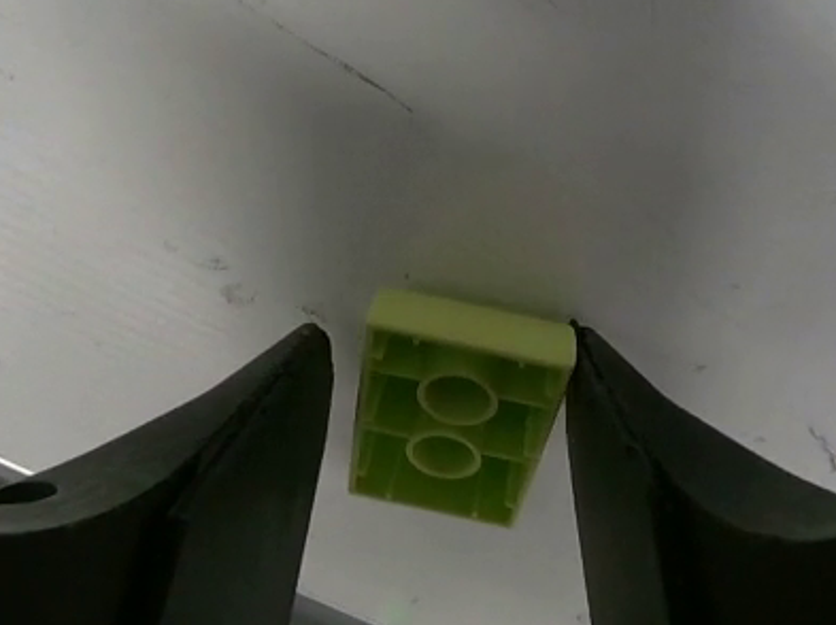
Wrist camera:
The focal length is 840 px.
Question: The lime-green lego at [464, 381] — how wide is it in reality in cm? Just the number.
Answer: 3.2

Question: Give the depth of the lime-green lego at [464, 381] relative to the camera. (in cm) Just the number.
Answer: 13.7

